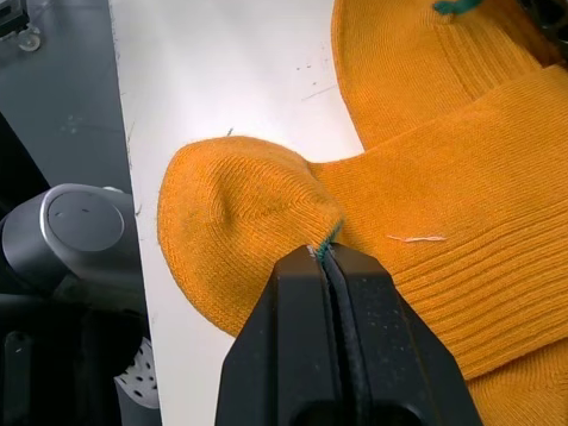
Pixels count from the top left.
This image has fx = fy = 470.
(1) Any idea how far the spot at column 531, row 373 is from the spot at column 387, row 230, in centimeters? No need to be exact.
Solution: About 5 centimeters
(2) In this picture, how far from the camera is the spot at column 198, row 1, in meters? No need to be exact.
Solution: About 0.24 meters
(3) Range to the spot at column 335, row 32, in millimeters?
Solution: About 188 millimeters
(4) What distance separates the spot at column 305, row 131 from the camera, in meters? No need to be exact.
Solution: About 0.18 meters
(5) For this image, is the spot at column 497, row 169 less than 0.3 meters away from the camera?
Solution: Yes
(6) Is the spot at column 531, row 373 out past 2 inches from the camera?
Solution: Yes
